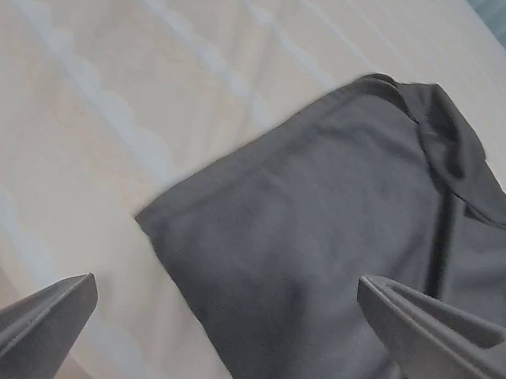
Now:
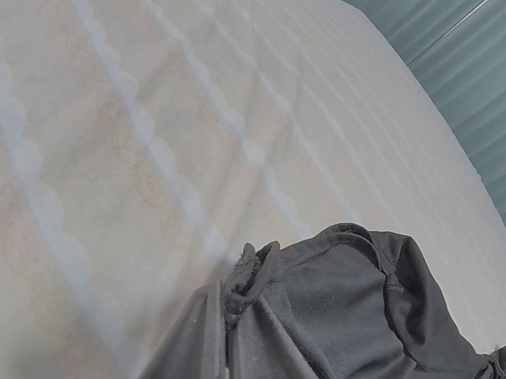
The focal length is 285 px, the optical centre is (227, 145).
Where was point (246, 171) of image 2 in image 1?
[258, 29]
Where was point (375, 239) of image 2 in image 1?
[401, 87]
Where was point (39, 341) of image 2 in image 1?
[95, 181]
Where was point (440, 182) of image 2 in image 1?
[463, 50]
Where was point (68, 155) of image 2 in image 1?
[95, 33]
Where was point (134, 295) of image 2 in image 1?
[175, 130]
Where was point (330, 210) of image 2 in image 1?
[350, 63]
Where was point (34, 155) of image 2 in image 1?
[65, 38]
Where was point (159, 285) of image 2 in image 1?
[196, 121]
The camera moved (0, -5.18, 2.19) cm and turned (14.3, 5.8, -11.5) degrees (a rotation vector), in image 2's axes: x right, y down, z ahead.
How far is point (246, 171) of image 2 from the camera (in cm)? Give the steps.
Match in image 1: (258, 29)
Lens distortion: too large to triangulate
Estimated depth ≈ 21.4 cm
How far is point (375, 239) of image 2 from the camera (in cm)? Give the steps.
Match in image 1: (401, 87)
Lens distortion: too large to triangulate
Estimated depth ≈ 24.0 cm
